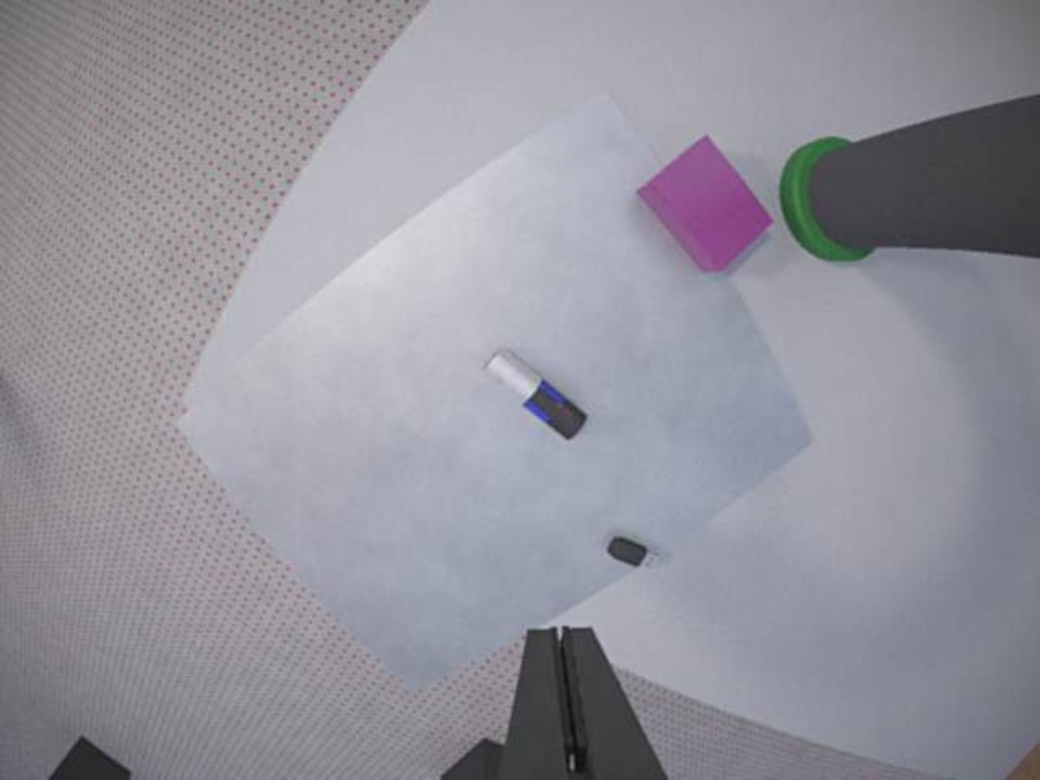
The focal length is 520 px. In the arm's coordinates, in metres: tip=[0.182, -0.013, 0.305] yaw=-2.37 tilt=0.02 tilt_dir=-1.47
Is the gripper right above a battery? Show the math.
Battery: pixel (533, 394)
Going straight down, the gripper lands at: (522, 405)
Offset right in the picture: about 0.007 m
Offset up in the picture: about 0.009 m
Picture right, in the arm's axes = (cos(yaw), sin(yaw)) = (cos(-2.37), sin(-2.37)) = (-0.717, -0.697)
Picture up, in the arm's axes = (-sin(yaw), cos(yaw)) = (0.697, -0.717)
Move = offset right * picture right + offset up * picture up = 0.007 * (-0.717, -0.697) + 0.009 * (0.697, -0.717) = (0.001, -0.011) m
Goal = tip + move = (0.182, -0.013) + (0.001, -0.011) = (0.183, -0.024) m
Distance to move = sqrt(0.001^2 + (-0.011)^2) = 0.011 m
Lined up (within 0.02 m)? 0.011 < 0.02, so yes
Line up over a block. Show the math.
Block: pixel (706, 205)
Going straight down, the gripper lands at: (522, 405)
Offset right in the picture: about 0.109 m
Offset up in the picture: about 0.125 m
Picture right, in the arm's axes = (cos(yaw), sin(yaw)) = (cos(-2.37), sin(-2.37)) = (-0.717, -0.697)
Picture up, in the arm's axes = (-sin(yaw), cos(yaw)) = (0.697, -0.717)
Move = offset right * picture right + offset up * picture up = 0.109 * (-0.717, -0.697) + 0.125 * (0.697, -0.717) = (0.009, -0.166) m
Goal = tip + move = (0.182, -0.013) + (0.009, -0.166) = (0.191, -0.179) m
Distance to move = sqrt(0.009^2 + (-0.166)^2) = 0.166 m
Lined up before the move (within 0.02 m)? 0.166 >= 0.02, so no
